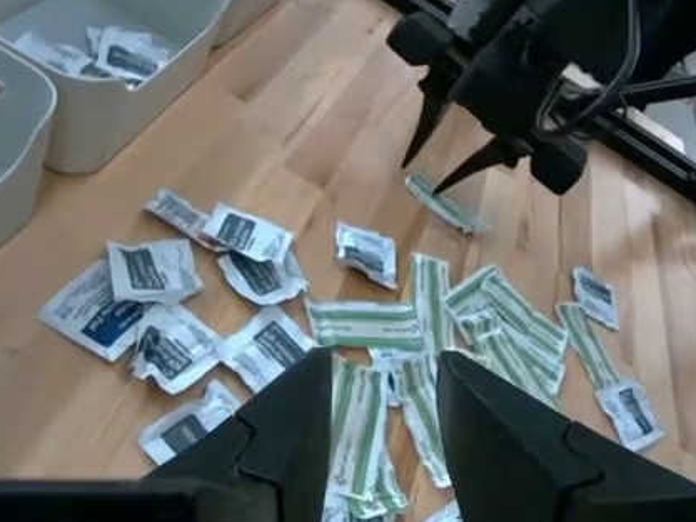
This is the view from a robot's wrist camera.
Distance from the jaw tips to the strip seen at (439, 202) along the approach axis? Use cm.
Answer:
38.6 centimeters.
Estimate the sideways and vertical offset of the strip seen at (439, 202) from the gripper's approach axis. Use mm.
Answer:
It's 76 millimeters right and 37 millimeters down in the gripper's frame.
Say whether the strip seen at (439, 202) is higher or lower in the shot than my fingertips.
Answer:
The strip seen at (439, 202) is higher in the shot.
